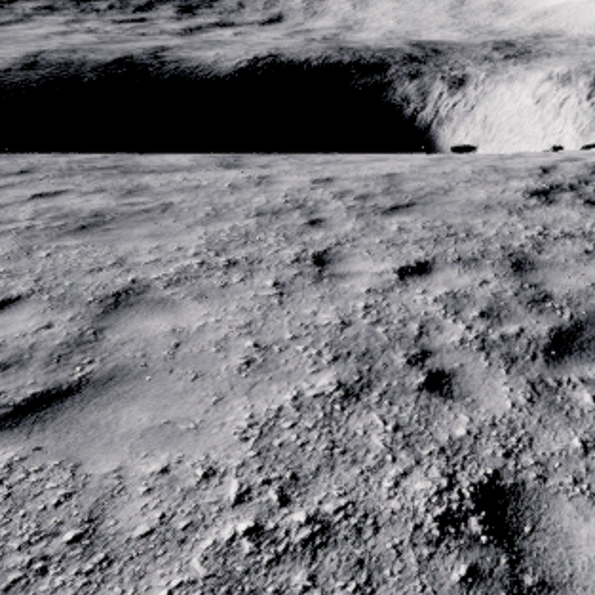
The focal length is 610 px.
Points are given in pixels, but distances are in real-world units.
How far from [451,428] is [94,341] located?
3013 mm

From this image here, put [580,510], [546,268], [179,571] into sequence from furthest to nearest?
1. [546,268]
2. [580,510]
3. [179,571]

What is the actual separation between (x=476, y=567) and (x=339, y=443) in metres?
1.21

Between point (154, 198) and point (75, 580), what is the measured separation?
23.0 feet

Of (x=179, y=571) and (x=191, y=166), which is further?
(x=191, y=166)

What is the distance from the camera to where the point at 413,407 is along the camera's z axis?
4079 mm

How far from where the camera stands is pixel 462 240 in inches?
289

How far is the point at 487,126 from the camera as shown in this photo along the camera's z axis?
264ft

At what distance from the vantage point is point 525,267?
21.3 ft

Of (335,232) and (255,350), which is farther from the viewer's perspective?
(335,232)

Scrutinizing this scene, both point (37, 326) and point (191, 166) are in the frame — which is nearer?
point (37, 326)

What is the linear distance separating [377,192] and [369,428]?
6.10 m

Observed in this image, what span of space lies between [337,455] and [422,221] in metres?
5.03

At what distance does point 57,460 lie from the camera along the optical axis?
3.70 m

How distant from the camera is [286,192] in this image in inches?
373

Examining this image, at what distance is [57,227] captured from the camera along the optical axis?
8040 mm

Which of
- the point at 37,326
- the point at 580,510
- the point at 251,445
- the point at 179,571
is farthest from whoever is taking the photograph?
the point at 37,326

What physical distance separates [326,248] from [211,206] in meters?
2.35

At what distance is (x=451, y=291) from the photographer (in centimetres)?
591

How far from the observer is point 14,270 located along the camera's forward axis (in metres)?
6.67

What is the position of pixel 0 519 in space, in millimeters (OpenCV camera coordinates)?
(-1577, 1205, 3248)

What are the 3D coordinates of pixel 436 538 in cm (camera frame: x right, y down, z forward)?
(72, 126, 296)

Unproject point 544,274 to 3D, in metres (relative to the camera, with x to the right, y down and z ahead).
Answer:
(2.60, -0.21, 6.26)
